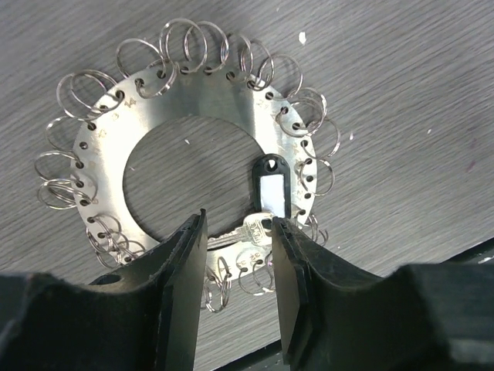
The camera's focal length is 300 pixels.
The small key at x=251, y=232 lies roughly 4cm from the fingertips.
